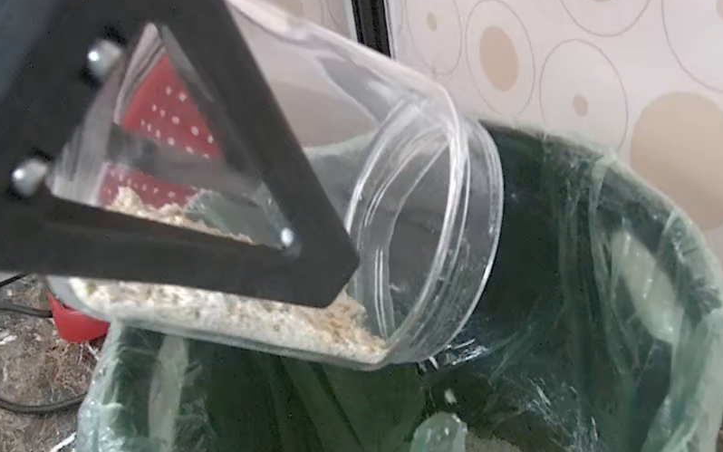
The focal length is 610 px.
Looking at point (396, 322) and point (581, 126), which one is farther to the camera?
point (581, 126)

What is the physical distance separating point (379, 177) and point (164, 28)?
6.3cm

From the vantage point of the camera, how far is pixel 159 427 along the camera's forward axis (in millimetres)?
198

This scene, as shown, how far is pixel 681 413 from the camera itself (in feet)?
0.503

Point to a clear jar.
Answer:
[394, 184]

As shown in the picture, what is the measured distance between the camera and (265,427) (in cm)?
29.9

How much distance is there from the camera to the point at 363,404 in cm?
34.4

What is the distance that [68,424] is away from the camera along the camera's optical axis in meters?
0.504

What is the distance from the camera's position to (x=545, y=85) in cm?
58.6

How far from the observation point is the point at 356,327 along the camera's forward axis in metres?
0.167

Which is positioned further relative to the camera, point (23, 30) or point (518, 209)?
point (518, 209)

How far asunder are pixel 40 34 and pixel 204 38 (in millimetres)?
24

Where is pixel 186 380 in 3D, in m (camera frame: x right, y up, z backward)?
(-0.065, -0.056, -0.229)

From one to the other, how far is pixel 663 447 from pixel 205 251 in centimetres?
12.3

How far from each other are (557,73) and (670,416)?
1.467 ft

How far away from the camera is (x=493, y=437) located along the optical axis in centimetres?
38.8

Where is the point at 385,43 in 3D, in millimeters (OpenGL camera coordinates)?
(34, 202, -806)

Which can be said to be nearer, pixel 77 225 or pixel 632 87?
pixel 77 225
